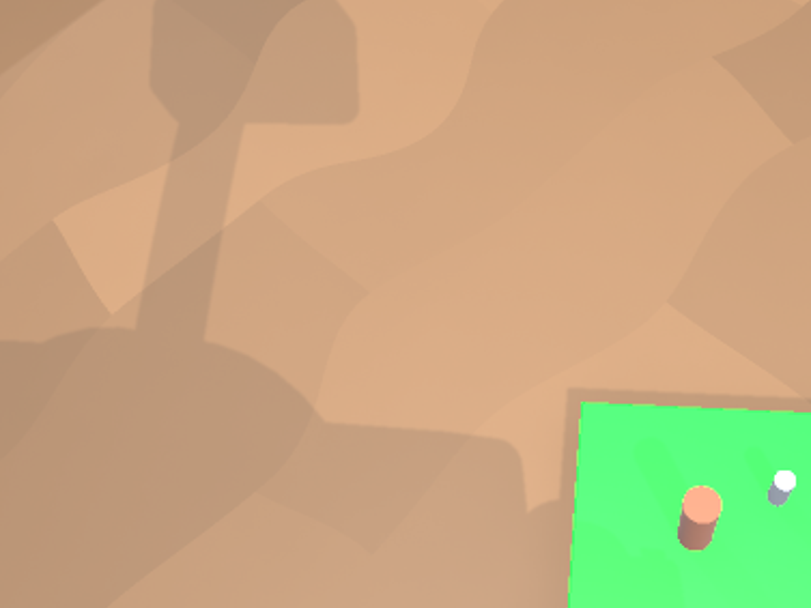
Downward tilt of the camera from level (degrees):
60 degrees
